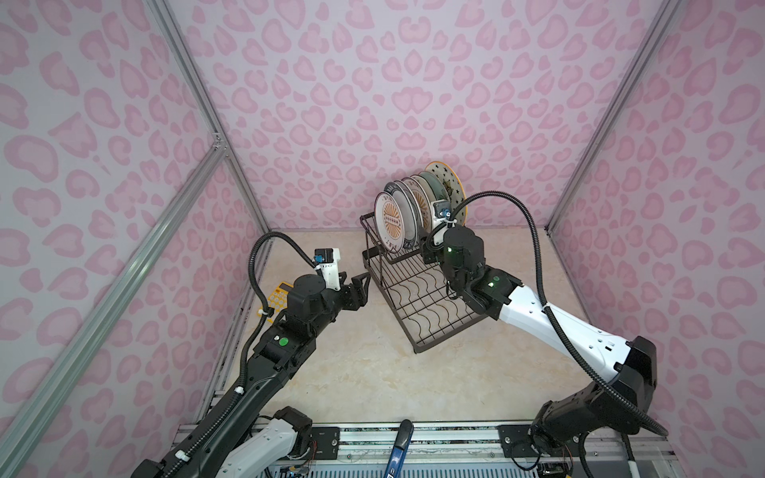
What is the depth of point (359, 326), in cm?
96.1
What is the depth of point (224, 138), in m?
0.932
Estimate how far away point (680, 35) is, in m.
0.706
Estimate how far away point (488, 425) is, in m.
0.784
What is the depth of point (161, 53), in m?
0.727
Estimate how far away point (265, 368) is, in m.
0.487
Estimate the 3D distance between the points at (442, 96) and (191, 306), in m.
0.941
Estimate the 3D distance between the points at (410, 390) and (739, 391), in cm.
70.0
